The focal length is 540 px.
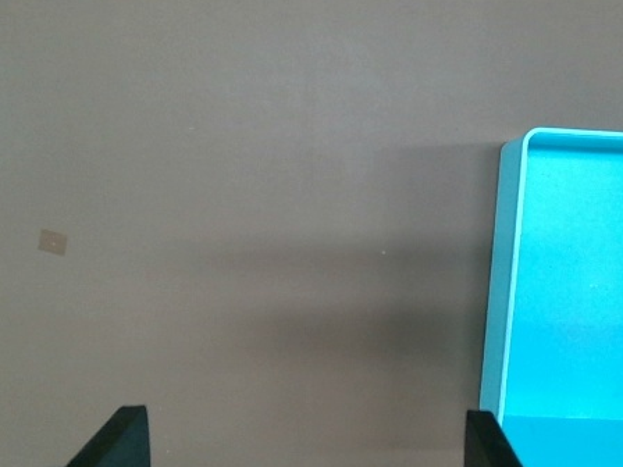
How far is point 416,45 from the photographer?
53.7cm

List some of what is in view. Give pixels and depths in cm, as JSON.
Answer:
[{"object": "bin", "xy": [505, 296], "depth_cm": 49.5}]

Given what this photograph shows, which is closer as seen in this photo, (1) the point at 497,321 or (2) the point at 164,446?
(1) the point at 497,321

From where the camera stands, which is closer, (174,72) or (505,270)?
(505,270)

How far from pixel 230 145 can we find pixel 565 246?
370 millimetres

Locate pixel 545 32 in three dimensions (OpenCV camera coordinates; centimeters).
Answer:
(23.8, -20.4, 52.6)

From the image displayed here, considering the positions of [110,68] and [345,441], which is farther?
[345,441]

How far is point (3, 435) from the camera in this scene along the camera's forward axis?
0.631m

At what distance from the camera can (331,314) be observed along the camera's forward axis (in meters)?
0.584

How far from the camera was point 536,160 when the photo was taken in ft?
1.786

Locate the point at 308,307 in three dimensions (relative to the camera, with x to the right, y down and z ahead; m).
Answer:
(-0.003, 0.080, 0.585)

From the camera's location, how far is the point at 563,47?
0.527 m

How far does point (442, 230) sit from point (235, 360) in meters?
0.267

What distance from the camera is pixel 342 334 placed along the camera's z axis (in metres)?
0.587

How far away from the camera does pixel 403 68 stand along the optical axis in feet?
1.776

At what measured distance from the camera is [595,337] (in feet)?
1.858

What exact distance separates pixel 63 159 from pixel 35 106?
0.060 metres

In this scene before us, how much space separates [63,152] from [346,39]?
31.8 cm
